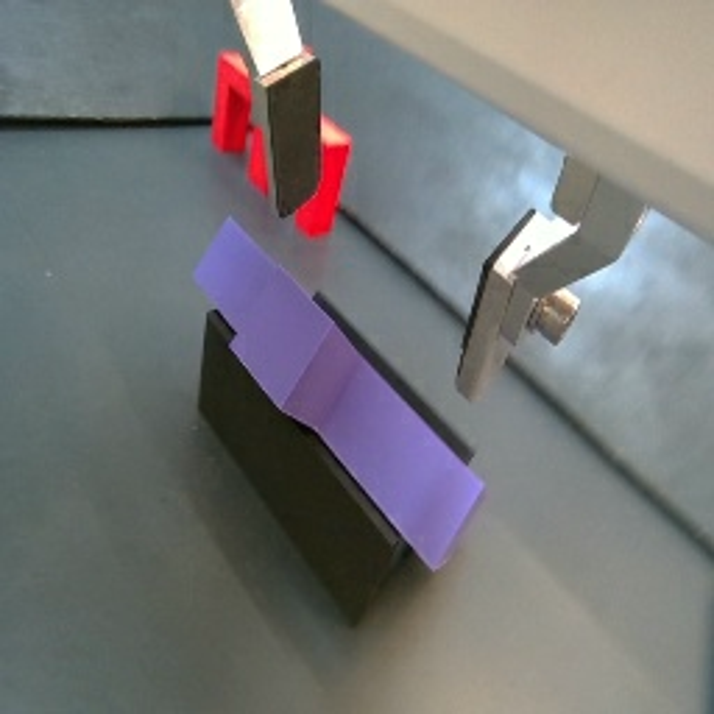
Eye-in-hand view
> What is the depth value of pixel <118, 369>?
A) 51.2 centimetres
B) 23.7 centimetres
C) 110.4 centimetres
B
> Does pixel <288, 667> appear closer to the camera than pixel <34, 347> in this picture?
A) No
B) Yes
B
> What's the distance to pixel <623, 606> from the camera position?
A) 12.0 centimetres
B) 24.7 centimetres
B
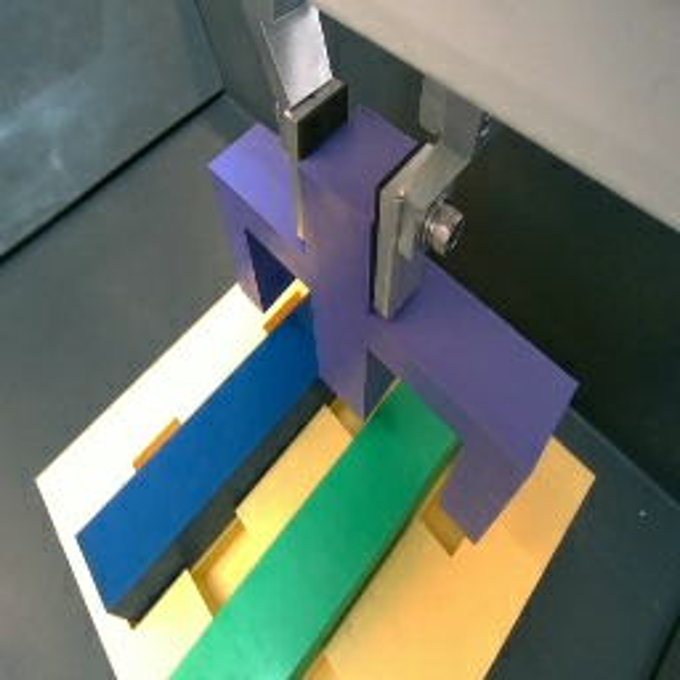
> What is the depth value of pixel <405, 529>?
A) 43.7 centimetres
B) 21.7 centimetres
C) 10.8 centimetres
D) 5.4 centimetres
B
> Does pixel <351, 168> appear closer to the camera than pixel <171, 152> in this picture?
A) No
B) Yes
B
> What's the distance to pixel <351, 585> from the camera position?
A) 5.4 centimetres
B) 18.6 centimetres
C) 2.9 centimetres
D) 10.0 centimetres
B
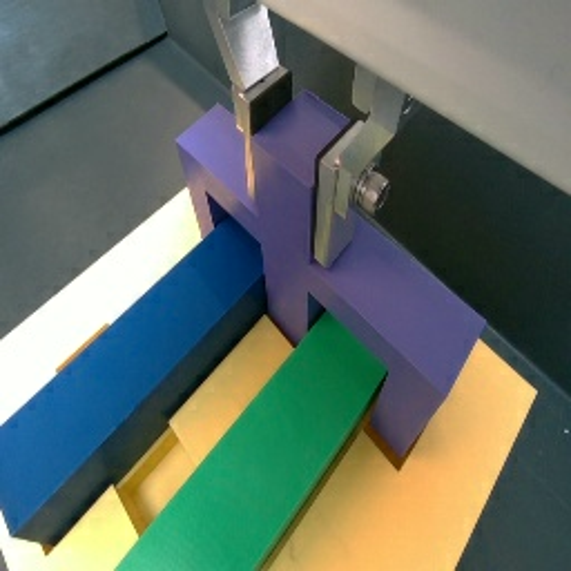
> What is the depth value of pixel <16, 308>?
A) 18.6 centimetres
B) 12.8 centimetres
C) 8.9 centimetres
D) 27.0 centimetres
D
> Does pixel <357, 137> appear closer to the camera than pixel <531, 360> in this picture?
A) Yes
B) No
A
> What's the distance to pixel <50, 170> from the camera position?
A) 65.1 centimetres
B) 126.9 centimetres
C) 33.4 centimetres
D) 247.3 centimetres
C
